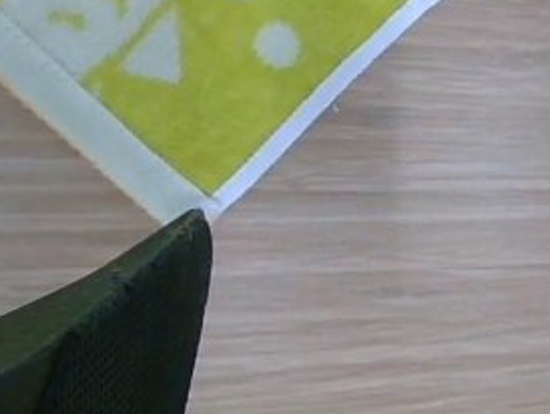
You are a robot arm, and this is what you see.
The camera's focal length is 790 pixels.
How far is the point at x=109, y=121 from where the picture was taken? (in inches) Around 9.9 inches
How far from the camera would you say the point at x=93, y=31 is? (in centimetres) Around 24.5 centimetres
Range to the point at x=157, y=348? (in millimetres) Around 125 millimetres
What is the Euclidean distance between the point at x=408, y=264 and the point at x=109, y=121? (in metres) Around 0.109 metres
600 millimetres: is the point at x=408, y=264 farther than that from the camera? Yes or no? No
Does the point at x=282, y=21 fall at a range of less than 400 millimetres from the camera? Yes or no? Yes
